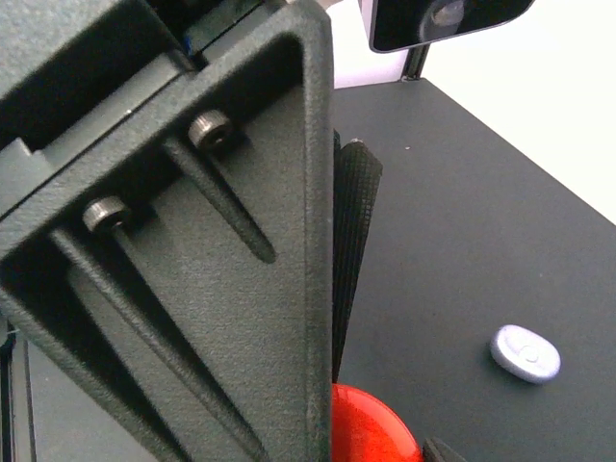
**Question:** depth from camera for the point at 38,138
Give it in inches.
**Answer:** about 2.7 inches

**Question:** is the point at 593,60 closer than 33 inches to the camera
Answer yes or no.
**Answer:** yes

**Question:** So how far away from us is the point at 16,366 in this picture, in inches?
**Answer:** about 13.5 inches

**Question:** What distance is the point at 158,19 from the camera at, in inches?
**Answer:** about 2.5 inches

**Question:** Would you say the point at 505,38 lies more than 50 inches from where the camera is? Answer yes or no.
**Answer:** no

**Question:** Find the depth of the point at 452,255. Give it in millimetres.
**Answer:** about 494 millimetres

